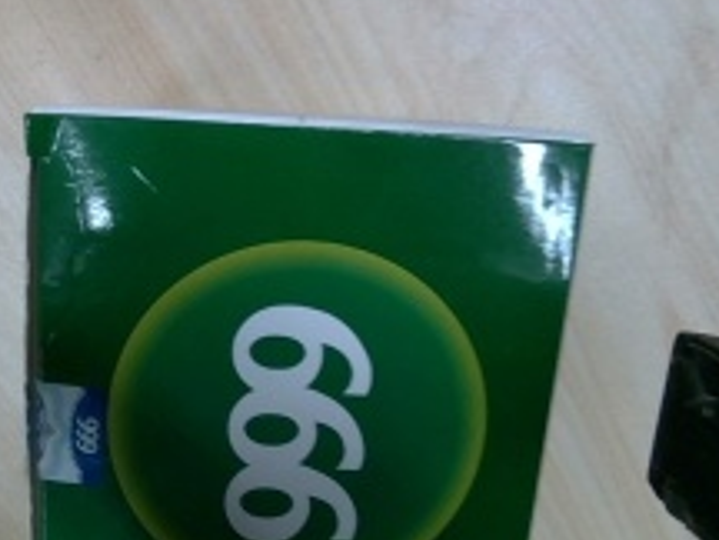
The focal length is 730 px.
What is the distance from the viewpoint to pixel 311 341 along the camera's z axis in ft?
0.333

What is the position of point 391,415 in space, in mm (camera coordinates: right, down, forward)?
(4, 21, 105)

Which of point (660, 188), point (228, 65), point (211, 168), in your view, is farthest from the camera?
point (660, 188)

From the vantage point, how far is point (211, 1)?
0.162 metres

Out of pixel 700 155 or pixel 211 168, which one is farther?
pixel 700 155

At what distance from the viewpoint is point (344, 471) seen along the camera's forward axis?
0.106 m

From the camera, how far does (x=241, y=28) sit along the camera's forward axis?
6.48 inches

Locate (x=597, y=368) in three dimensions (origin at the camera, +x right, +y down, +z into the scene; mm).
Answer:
(59, 25, 195)

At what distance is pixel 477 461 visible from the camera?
0.109m

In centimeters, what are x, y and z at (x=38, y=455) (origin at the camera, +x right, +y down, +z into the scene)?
(-4.7, 2.7, 9.8)

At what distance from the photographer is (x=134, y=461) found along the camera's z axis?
3.95 inches

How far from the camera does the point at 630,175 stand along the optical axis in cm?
18.7

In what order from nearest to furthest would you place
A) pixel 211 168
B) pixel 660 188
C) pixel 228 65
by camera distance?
pixel 211 168
pixel 228 65
pixel 660 188

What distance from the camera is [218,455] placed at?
0.102 m

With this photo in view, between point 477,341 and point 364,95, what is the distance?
0.279ft

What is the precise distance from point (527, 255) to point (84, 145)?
0.201 feet

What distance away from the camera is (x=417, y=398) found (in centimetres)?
10.6

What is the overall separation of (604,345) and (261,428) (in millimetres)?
118

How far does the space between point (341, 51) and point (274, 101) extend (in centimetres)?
1.9

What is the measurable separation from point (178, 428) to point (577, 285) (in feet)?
0.395

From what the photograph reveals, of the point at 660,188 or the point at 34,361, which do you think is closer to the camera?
the point at 34,361

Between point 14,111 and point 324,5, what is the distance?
0.246 feet

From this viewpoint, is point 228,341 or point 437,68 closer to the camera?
point 228,341
